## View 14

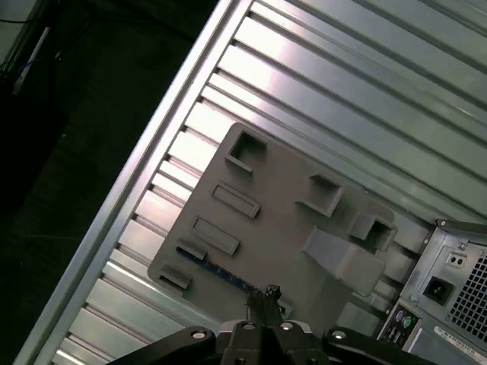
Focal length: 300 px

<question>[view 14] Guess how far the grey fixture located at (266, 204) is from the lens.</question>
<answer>13.7 inches</answer>
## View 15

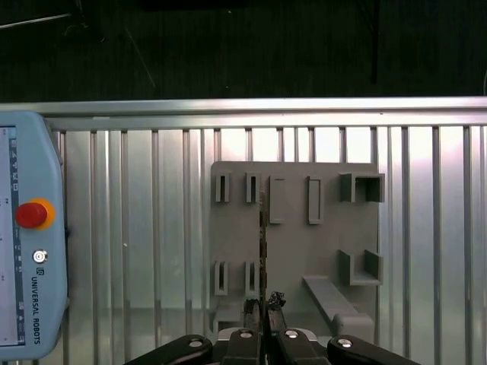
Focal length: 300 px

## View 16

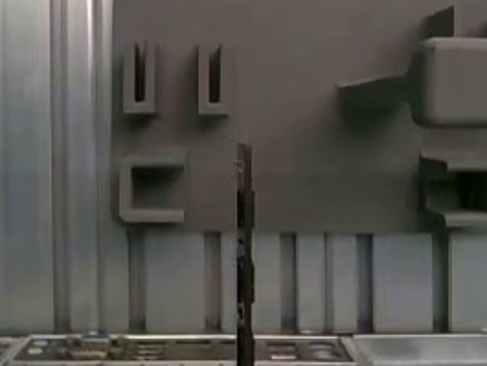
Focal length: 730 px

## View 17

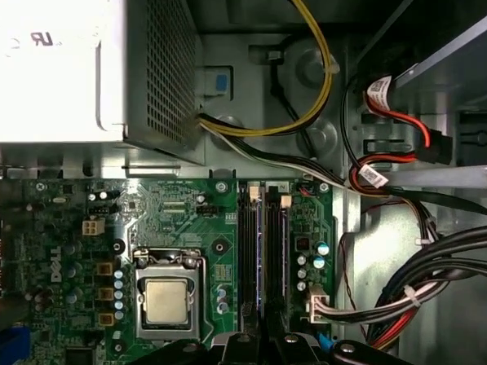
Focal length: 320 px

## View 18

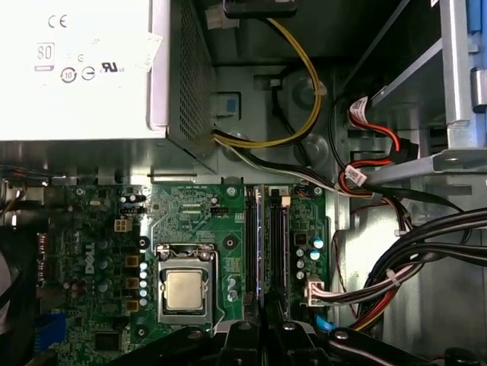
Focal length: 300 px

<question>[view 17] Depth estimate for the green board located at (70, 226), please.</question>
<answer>9.2 inches</answer>
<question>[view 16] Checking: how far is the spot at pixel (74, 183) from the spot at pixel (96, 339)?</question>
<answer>3.1 inches</answer>
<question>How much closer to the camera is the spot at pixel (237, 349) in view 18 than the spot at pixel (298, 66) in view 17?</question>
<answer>6.0 inches</answer>
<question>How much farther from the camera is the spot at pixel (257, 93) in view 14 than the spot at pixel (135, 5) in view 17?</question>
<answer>10.4 inches</answer>
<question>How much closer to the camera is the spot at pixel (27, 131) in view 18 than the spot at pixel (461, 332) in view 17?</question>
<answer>4.9 inches</answer>
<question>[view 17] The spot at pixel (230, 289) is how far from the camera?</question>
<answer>9.0 inches</answer>
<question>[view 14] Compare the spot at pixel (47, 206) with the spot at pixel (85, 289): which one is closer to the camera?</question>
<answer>the spot at pixel (85, 289)</answer>
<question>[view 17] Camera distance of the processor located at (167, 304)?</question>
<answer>8.9 inches</answer>
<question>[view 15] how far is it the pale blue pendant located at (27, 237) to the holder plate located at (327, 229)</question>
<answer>14.1 inches</answer>
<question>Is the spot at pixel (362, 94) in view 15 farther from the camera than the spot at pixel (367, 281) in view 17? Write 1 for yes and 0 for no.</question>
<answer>1</answer>
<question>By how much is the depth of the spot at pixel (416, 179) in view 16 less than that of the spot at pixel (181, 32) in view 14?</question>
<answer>30.7 inches</answer>
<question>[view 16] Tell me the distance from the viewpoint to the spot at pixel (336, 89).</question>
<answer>14.7 inches</answer>
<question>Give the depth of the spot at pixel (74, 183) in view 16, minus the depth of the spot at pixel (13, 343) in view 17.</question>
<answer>6.0 inches</answer>
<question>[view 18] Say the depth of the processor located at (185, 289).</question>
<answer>9.7 inches</answer>
